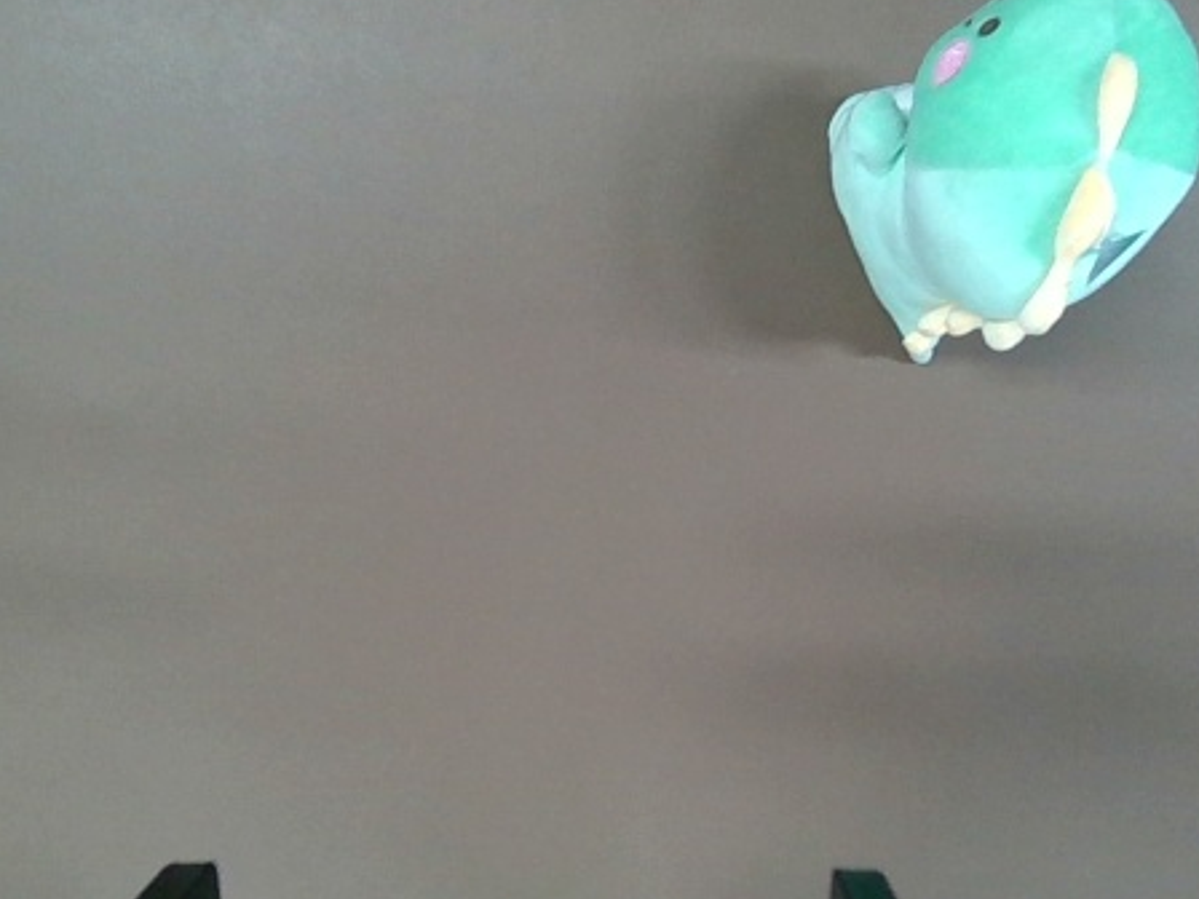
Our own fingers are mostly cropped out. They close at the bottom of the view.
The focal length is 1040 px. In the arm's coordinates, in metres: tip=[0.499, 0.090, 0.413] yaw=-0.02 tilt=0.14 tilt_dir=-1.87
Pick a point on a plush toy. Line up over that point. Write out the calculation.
Plush toy: at (1004, 180)
Spot straight below the gripper: (603, 441)
Offset right in the image ~ 0.150 m
Offset up in the image ~ 0.124 m
Image right, in the arm's axes = (cos(yaw), sin(yaw)) = (cos(-0.02), sin(-0.02)) = (1.000, -0.020)
Image up, in the arm's axes = (-sin(yaw), cos(yaw)) = (0.020, 1.000)
Move = offset right * image right + offset up * image up = 0.150 * (1.000, -0.020) + 0.124 * (0.020, 1.000) = (0.152, 0.121) m
Target = tip + move = (0.499, 0.090) + (0.152, 0.121) = (0.651, 0.211) m
Distance to move = sqrt(0.152**2 + 0.121**2) = 0.194 m
Already lined up (within 0.02 m)? 0.194 >= 0.02, so no
